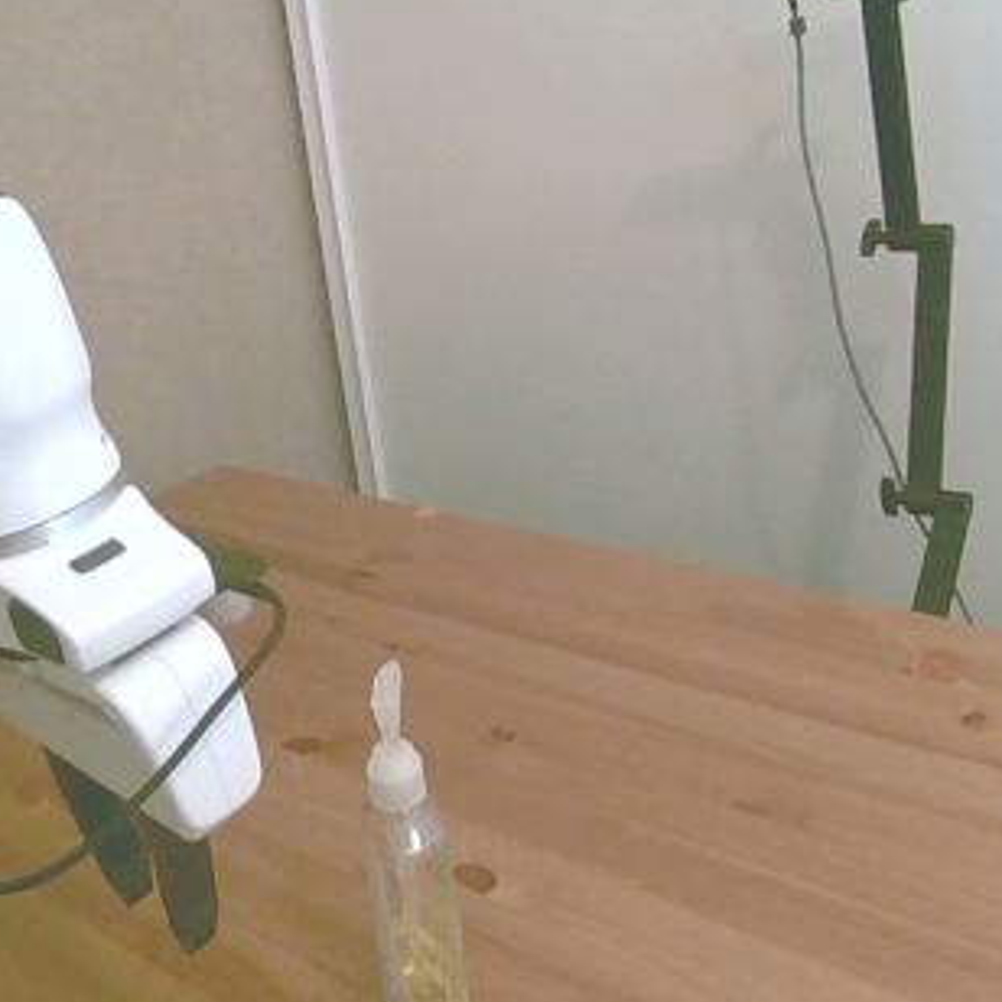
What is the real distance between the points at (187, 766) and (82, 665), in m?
0.056
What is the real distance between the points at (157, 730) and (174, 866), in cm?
10.2
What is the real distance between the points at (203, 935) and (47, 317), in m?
0.281
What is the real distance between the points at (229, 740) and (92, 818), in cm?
15.6
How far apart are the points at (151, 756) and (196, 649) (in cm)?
4.1
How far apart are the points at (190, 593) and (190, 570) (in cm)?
0.9
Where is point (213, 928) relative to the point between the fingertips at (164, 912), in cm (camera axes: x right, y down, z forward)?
2.8, -0.8, -3.2
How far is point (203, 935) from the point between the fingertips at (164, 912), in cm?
4.3
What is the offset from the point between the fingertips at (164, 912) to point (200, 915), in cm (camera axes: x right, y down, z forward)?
2.3, -1.7, -4.0
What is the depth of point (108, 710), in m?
0.507
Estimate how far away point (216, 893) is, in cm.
56.0
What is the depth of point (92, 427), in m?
0.518
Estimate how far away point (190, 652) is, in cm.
48.6
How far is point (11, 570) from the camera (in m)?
0.489
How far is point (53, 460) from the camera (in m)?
0.498
